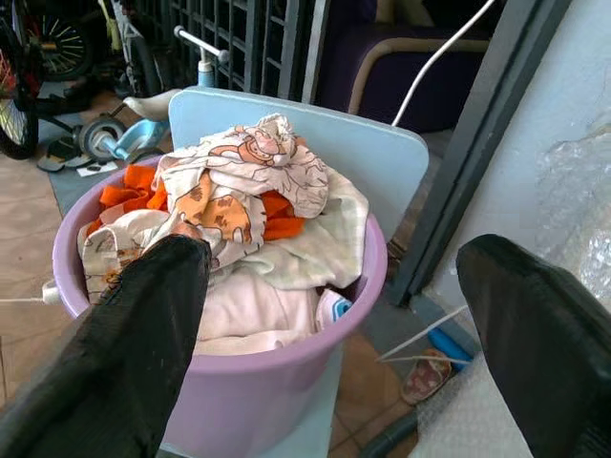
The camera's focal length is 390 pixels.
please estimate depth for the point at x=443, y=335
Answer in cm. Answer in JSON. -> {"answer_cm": 101}
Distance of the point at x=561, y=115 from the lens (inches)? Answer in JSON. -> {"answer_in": 29}
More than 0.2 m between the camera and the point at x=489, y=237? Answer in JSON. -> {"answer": false}
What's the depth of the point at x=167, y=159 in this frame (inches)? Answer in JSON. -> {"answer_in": 17}
